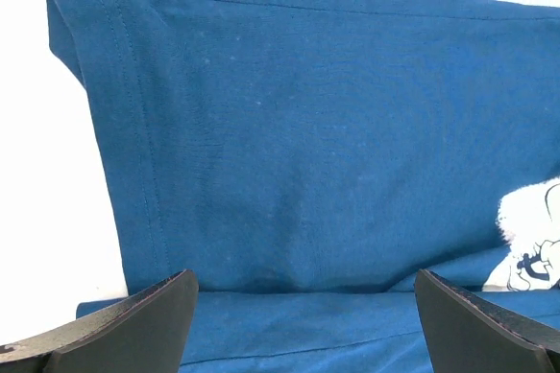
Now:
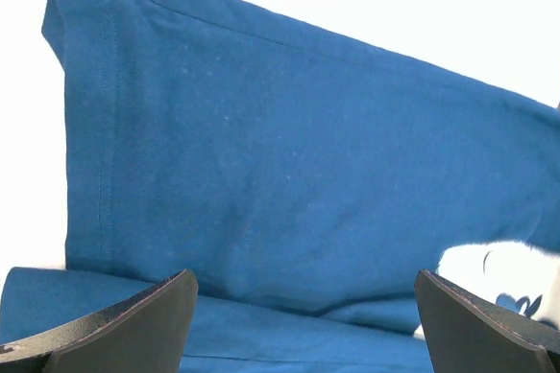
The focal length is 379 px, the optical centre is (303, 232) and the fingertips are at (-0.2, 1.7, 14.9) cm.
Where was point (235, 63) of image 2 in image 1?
[257, 40]
